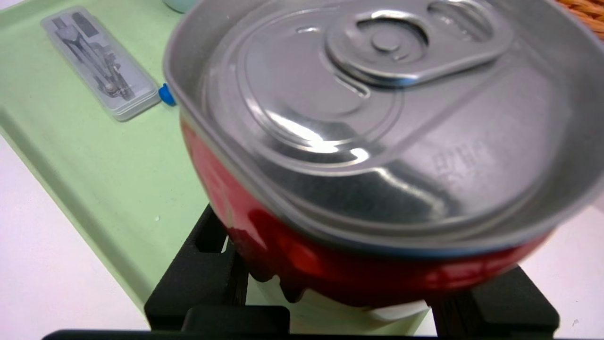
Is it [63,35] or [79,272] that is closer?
[79,272]

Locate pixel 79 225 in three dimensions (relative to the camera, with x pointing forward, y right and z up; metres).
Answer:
(0.176, -0.130, -0.031)

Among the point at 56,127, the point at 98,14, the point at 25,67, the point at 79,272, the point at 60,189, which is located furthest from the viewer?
the point at 98,14

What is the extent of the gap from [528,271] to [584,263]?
3.5 centimetres

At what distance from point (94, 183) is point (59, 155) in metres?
0.036

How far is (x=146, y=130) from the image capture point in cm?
21.0

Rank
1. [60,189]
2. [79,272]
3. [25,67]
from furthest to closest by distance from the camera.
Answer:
[25,67]
[60,189]
[79,272]

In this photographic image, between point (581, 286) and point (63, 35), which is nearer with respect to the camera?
point (581, 286)

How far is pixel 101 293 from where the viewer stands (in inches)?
6.34

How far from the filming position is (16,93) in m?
0.223

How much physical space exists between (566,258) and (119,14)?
38.1 cm

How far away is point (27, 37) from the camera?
0.252 metres

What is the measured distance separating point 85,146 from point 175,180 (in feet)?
0.231

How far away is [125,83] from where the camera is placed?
0.214m

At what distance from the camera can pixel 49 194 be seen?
0.183 metres

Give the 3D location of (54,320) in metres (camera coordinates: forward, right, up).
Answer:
(0.155, -0.128, -0.076)

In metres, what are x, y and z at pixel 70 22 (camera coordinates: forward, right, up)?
(0.243, -0.188, 0.120)

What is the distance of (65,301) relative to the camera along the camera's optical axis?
15.9 cm

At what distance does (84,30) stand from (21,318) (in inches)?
8.09

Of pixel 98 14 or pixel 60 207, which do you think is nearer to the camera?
pixel 60 207

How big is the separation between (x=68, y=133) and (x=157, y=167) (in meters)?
0.072

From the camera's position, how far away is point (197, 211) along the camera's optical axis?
0.183m

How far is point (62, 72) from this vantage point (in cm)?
23.4
